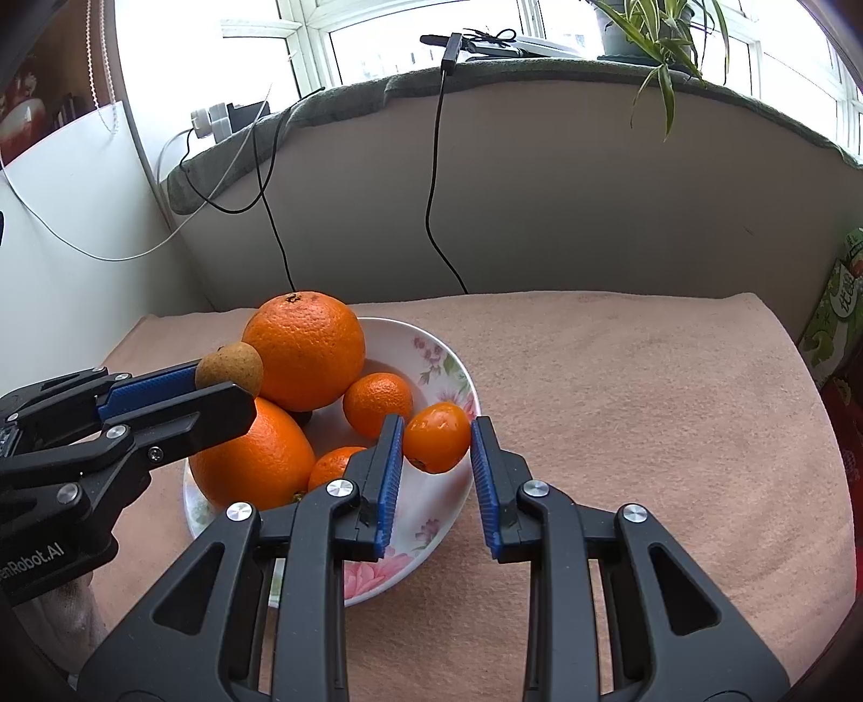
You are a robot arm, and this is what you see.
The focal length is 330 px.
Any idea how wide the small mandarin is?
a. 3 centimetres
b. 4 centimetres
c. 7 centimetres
a
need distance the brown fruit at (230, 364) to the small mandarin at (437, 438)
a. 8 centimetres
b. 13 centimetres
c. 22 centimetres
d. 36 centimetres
a
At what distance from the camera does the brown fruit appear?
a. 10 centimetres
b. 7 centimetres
a
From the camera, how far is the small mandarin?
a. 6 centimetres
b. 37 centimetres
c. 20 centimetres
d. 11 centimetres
d
